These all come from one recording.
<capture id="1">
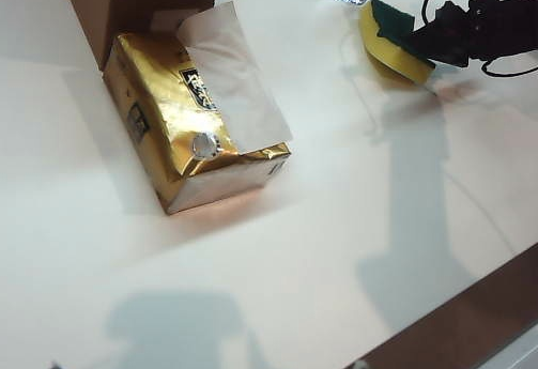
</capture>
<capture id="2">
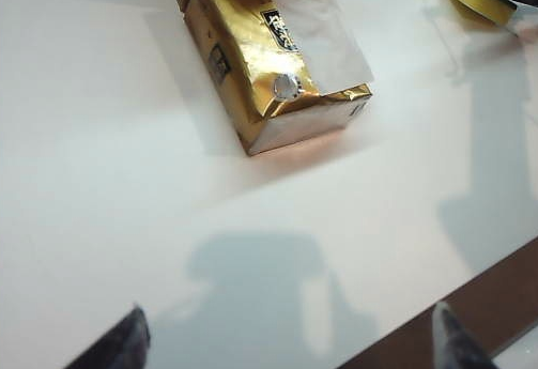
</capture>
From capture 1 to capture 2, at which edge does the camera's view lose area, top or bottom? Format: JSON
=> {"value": "top"}
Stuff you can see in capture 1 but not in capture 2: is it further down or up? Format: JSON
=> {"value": "up"}
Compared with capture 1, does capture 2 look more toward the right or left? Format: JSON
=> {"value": "left"}
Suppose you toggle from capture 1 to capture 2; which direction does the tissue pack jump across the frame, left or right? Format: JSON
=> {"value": "right"}
